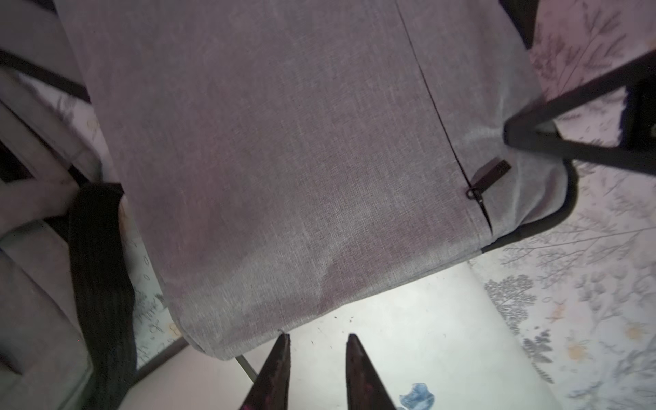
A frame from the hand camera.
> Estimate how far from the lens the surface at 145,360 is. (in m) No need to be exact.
It's 0.22 metres away.
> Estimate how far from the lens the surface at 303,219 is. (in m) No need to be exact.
It's 0.16 metres away.
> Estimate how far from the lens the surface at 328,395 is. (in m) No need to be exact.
It's 0.22 metres away.
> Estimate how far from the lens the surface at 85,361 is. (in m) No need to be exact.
It's 0.17 metres away.
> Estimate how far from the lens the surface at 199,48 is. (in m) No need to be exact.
It's 0.16 metres away.
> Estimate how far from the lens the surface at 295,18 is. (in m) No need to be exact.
It's 0.16 metres away.
